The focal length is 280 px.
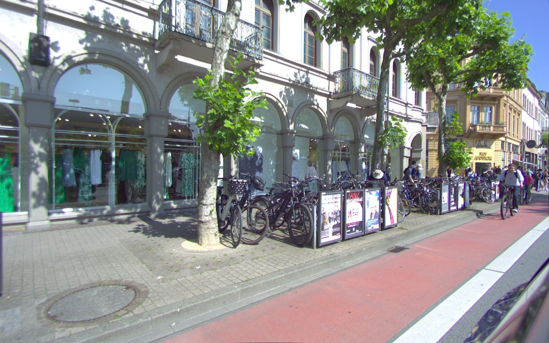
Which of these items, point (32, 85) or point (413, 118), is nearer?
point (32, 85)

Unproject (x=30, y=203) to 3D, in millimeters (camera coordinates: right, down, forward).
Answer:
(-5075, 727, 5990)

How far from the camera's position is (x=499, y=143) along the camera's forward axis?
33.8m

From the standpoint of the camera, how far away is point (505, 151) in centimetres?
3490

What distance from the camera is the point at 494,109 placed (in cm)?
3381

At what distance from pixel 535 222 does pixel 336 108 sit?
7.58 meters

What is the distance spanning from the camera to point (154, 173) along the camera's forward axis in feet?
25.0

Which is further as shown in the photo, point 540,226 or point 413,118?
point 413,118

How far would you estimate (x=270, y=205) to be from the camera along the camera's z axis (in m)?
5.86

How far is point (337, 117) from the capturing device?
42.0ft

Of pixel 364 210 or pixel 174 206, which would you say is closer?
pixel 364 210

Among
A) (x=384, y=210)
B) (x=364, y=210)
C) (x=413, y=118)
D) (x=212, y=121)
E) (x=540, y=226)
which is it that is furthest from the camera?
(x=413, y=118)

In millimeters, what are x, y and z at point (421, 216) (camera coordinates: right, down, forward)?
(4356, 1357, 8223)

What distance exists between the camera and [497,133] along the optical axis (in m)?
33.7

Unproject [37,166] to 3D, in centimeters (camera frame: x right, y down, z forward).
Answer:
(-496, -4, 603)

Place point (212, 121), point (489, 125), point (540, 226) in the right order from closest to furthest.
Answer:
point (212, 121) < point (540, 226) < point (489, 125)

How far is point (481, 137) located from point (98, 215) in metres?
39.7

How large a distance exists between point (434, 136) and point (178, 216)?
35.5m

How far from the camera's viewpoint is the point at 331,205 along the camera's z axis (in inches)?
206

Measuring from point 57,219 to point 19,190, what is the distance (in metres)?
1.26

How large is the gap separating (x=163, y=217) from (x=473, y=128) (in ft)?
121

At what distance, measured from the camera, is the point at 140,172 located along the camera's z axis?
8244 mm

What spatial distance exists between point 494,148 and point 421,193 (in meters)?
32.5
